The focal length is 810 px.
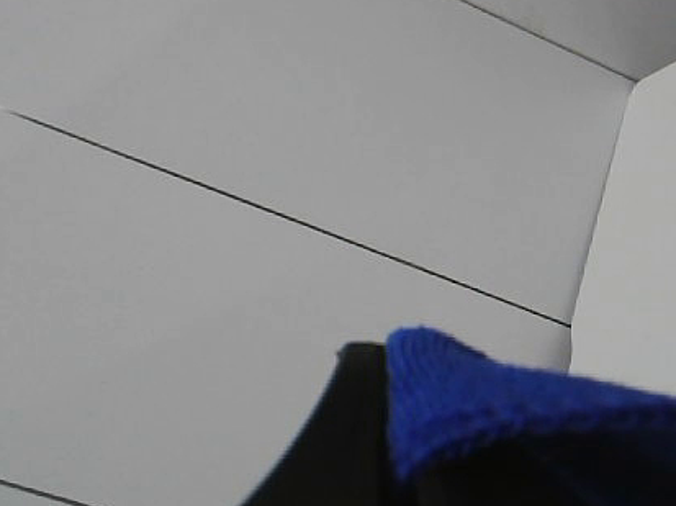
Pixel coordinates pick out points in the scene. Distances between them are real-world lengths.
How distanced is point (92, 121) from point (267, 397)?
41.3 centimetres

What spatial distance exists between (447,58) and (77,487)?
730 mm

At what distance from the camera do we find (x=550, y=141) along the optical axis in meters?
1.17

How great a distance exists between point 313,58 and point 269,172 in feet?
0.56

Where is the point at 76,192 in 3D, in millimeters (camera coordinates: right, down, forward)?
(-323, -76, 1022)

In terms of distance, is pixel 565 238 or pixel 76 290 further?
pixel 565 238

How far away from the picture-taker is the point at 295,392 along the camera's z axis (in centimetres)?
106.9

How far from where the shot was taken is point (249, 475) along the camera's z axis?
1.05m

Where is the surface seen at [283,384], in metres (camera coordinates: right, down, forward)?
(-0.069, 0.168, 1.066)

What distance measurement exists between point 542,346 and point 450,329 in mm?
142

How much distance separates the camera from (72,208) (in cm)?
102.1

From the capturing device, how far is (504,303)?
1.14 m

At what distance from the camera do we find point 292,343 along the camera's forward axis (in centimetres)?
107.3

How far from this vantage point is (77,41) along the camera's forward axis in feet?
3.39

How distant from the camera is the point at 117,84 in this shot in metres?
1.04

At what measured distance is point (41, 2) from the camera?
3.362ft

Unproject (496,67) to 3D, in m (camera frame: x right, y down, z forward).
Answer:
(0.231, -0.269, 1.149)

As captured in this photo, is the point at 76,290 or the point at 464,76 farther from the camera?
the point at 464,76

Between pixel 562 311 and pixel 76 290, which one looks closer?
pixel 76 290

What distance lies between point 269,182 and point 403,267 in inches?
8.60

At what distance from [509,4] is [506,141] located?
20.6cm
